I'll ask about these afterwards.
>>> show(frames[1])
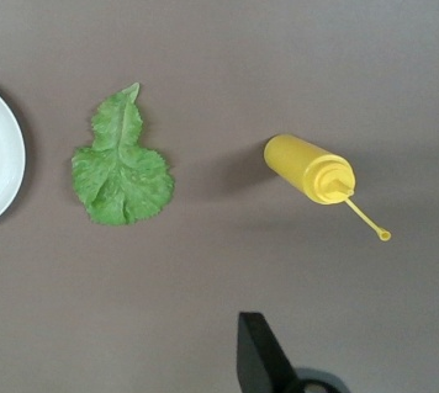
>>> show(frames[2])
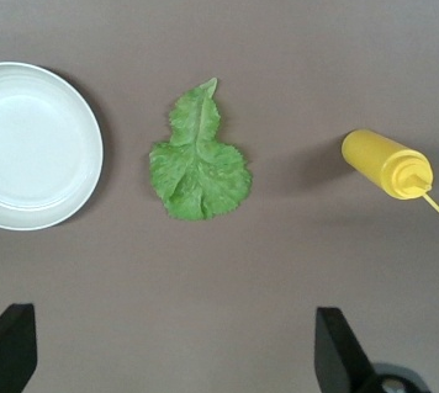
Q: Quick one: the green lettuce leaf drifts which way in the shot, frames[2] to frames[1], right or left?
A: Left
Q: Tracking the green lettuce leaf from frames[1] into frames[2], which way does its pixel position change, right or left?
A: Right
